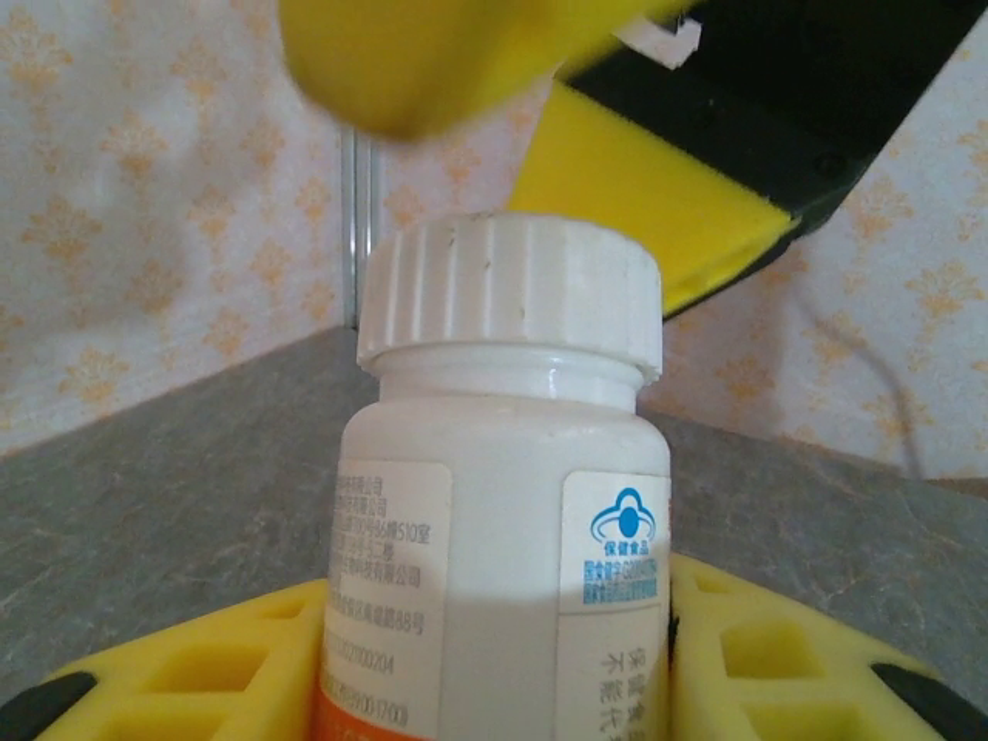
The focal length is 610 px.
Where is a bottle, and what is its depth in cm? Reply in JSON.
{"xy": [499, 605], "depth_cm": 5.9}
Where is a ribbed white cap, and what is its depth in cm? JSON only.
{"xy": [519, 278], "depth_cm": 6.5}
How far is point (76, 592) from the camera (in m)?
0.34
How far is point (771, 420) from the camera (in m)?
0.64
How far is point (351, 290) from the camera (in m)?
0.79
